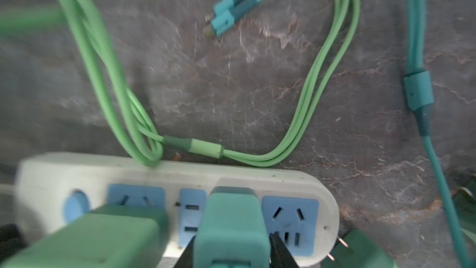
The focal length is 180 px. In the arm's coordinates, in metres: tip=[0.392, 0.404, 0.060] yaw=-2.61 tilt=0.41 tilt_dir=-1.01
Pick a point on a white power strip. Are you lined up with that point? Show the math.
White power strip: at (54, 175)
Spot straight below the gripper: (236, 214)
Gap right in the image ~ -0.103 m
Gap up in the image ~ 0.035 m
Image right, in the arm's axes = (cos(yaw), sin(yaw)) = (cos(-2.61), sin(-2.61)) = (-0.862, -0.507)
Image up, in the arm's axes = (-sin(yaw), cos(yaw)) = (0.507, -0.862)
Move = gap right * image right + gap up * image up = -0.103 * (-0.862, -0.507) + 0.035 * (0.507, -0.862) = (0.107, 0.022) m
Goal = tip + move = (0.392, 0.404) + (0.107, 0.022) = (0.499, 0.426) m
Distance to move = sqrt(0.107**2 + 0.022**2) = 0.109 m
Lined up (within 0.02 m)? 0.109 >= 0.02, so no
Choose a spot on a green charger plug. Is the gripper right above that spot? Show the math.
Green charger plug: at (357, 257)
Spot straight below the gripper: (236, 214)
Gap right in the image ~ 0.082 m
Gap up in the image ~ -0.019 m
Image right, in the arm's axes = (cos(yaw), sin(yaw)) = (cos(-2.61), sin(-2.61)) = (-0.862, -0.507)
Image up, in the arm's axes = (-sin(yaw), cos(yaw)) = (0.507, -0.862)
Move = gap right * image right + gap up * image up = 0.082 * (-0.862, -0.507) + (-0.019) * (0.507, -0.862) = (-0.080, -0.025) m
Goal = tip + move = (0.392, 0.404) + (-0.080, -0.025) = (0.312, 0.379) m
Distance to move = sqrt((-0.080)**2 + (-0.025)**2) = 0.084 m
Lined up (within 0.02 m)? 0.084 >= 0.02, so no
